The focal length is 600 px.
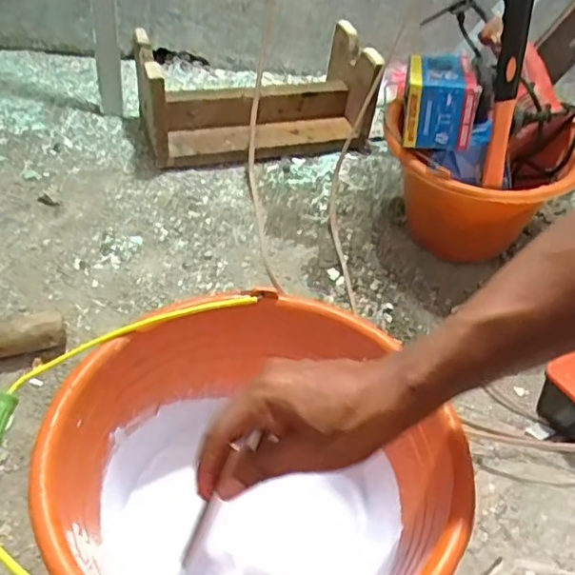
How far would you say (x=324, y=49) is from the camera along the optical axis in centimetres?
114.1

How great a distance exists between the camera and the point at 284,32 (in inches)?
44.59

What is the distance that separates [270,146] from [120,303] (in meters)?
0.40

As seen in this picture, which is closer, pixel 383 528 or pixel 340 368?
pixel 340 368

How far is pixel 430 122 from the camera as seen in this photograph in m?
0.70

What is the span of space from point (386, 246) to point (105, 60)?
557 millimetres

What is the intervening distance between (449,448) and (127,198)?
0.62m

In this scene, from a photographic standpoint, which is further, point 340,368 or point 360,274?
point 360,274

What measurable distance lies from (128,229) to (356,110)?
43.5cm

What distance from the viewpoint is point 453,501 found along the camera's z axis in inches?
16.05

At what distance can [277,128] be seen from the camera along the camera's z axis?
3.256 ft

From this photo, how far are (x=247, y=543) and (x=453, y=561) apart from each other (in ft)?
0.65

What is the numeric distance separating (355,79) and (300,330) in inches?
24.52

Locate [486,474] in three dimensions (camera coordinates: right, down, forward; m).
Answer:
(0.209, 0.196, 0.632)

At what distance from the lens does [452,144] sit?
0.72 m

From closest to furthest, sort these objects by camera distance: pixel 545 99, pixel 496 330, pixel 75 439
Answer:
1. pixel 496 330
2. pixel 75 439
3. pixel 545 99

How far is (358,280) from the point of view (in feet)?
2.62

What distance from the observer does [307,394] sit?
370 millimetres

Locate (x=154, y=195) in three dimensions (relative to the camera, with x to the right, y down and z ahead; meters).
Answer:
(-0.196, -0.135, 0.890)

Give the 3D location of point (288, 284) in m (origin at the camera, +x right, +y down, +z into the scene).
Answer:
(0.002, -0.004, 0.786)

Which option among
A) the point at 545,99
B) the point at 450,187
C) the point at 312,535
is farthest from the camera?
the point at 545,99

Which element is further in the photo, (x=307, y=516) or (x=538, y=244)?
(x=307, y=516)

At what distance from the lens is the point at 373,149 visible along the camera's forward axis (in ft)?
3.33
